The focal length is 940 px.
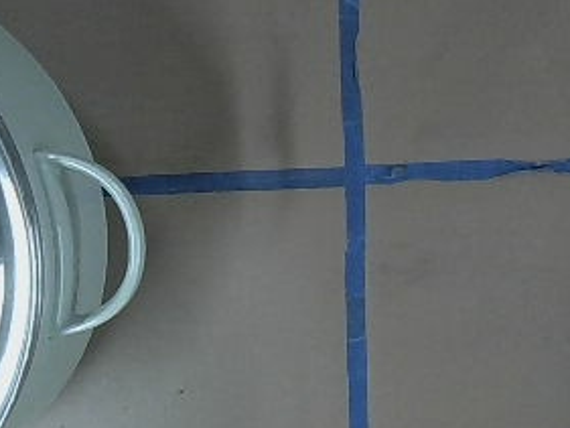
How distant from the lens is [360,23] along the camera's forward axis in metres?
0.468

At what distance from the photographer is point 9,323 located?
0.350 m

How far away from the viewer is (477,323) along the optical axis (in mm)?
480

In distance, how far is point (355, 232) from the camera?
0.476 meters

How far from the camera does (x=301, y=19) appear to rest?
0.468m

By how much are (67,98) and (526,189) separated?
9.15 inches

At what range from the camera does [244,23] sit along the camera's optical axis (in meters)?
0.468

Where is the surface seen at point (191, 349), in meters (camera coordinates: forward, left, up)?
(0.482, 0.049, -0.071)

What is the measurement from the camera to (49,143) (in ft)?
1.265

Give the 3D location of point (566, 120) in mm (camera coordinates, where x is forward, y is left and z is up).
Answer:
(471, -138, 45)

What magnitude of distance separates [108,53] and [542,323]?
0.257 metres

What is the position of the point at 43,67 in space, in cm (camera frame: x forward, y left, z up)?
(43.2, 11.0, 6.6)

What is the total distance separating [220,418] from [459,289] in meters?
0.141

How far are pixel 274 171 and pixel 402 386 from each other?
129mm

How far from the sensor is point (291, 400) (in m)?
0.484

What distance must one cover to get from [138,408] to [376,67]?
0.212 metres

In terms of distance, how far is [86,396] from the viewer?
485 mm

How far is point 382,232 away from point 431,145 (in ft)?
0.161
